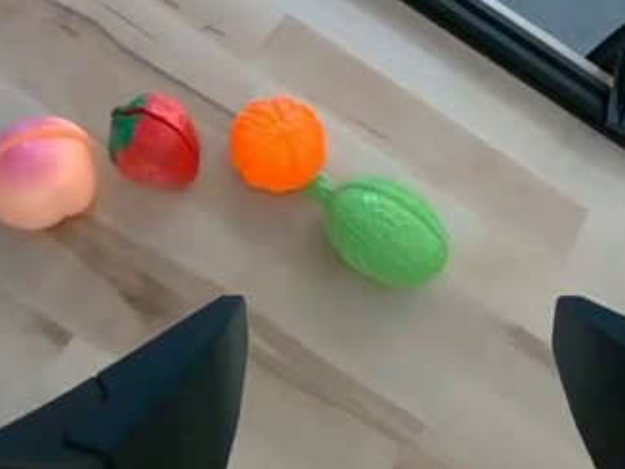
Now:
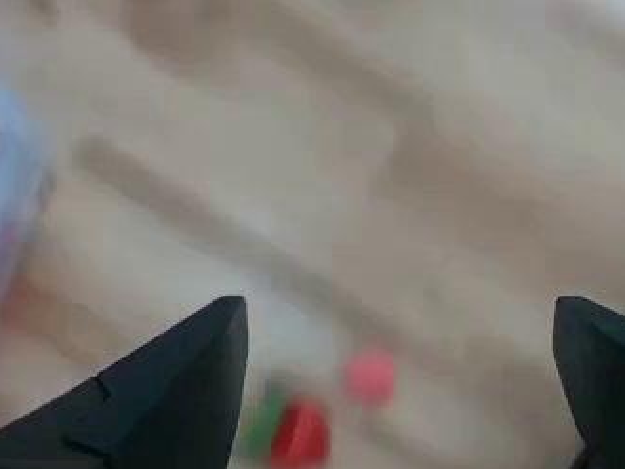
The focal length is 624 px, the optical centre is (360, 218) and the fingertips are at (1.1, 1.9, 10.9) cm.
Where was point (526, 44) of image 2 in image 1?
[495, 371]
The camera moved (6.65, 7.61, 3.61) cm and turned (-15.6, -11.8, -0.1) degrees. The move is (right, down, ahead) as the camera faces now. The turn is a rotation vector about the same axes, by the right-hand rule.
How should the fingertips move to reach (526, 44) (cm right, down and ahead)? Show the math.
Same point in image 1: (495, 371)
Lens distortion: small
Corrected for the turn = (495, 371) rotated by (15.6, 11.8, 0.1) degrees = (632, 202)
Disparity in y = 202 - 44 = 158 px
Pixels from centre = 202 - 218 = -16 px
Depth = (focal length * move down - pixels from centre * move ahead) / disparity = (624 * 7.61 - (-16) * 3.61) / 158 = (4748.64 - (-57.76)) / 158 = 4806.4 / 158 = 30.4 cm
Right of the camera = (x - centre x) * depth / focal length = (526 - 360) * 30.4 / 624 = 8.1 cm
Down from the camera = (y - centre y) * depth / focal length = (44 - 218) * 30.4 / 624 = -8.5 cm
From the fingertips = (right, down, depth) - fingertips = (8.1, -8.5, 30.4) - (1.1, 1.9, 10.9) = (7.0, -10.4, 19.5) cm
Would the fingertips close on that exact spot? no
